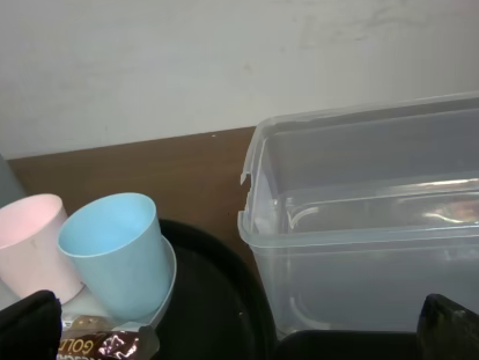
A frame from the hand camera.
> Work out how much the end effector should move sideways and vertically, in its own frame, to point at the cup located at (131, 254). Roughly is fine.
Go 0.07 m to the left and 0.08 m down.
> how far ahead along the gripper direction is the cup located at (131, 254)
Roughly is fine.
0.14 m more.
